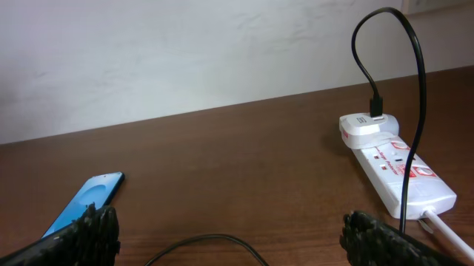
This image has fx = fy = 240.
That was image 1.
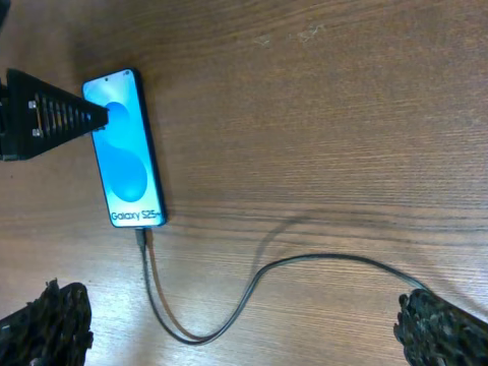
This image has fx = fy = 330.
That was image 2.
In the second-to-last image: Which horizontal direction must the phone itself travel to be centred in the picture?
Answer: Right
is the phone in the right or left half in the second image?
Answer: Left
